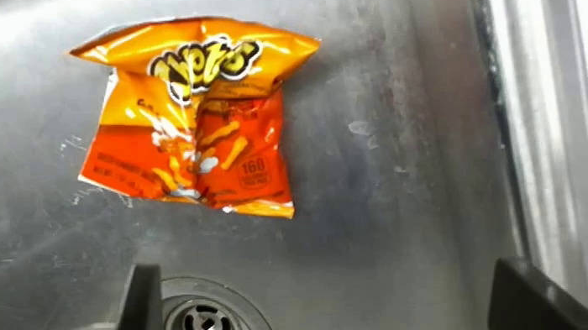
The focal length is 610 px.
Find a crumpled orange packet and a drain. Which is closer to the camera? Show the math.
Crumpled orange packet: at (198, 123), depth ≈ 31.1 cm
Drain: at (207, 326), depth ≈ 40.3 cm
Comparison: 31.1 < 40.3
Closer: crumpled orange packet
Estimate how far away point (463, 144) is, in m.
0.27
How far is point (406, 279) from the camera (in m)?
0.35
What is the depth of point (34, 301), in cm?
40.0
